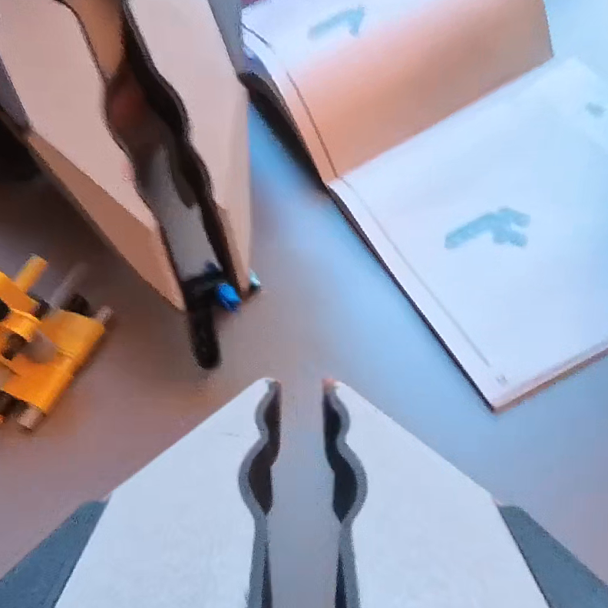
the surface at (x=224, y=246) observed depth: 20 cm
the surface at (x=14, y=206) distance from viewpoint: 32 cm
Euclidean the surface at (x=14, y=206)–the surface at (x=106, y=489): 18 cm
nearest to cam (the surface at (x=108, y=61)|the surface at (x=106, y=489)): the surface at (x=106, y=489)
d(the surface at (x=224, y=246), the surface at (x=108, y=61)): 8 cm
